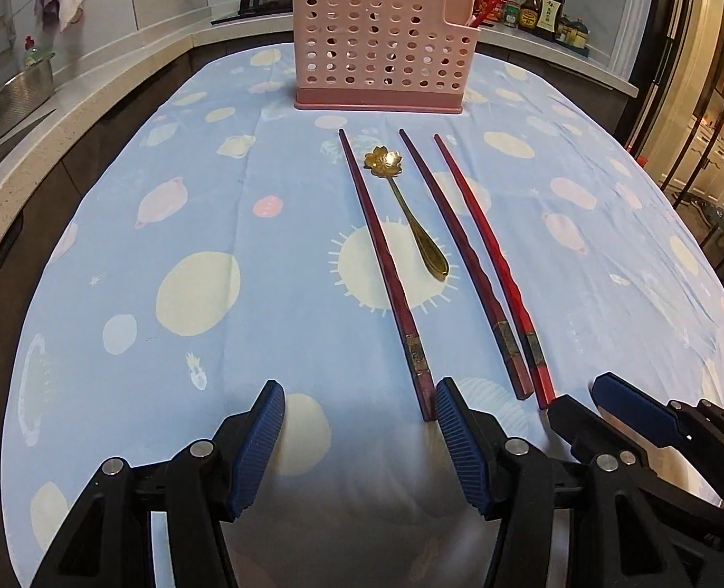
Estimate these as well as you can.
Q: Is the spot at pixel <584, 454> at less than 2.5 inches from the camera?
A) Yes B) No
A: B
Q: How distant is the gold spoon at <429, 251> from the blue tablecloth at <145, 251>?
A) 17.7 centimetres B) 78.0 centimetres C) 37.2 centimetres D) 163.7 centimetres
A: A
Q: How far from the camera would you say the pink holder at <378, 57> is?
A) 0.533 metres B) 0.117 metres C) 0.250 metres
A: C
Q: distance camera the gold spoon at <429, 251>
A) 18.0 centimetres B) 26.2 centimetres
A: A
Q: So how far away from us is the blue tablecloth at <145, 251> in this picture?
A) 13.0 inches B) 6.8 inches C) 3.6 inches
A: B
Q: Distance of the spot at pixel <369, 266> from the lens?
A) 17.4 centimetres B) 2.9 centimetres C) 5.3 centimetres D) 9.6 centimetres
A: A
